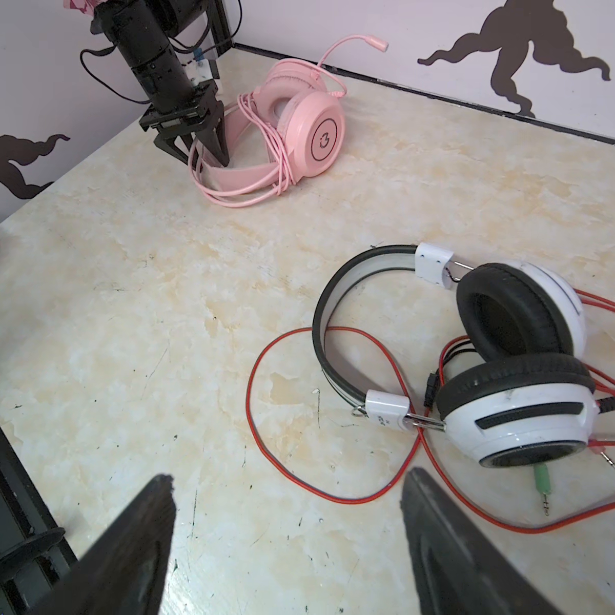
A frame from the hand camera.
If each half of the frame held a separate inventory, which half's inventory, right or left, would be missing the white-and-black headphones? left
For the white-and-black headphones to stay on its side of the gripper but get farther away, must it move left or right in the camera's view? right
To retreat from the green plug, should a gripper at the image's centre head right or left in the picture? left
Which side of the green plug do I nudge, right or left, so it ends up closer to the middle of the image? right
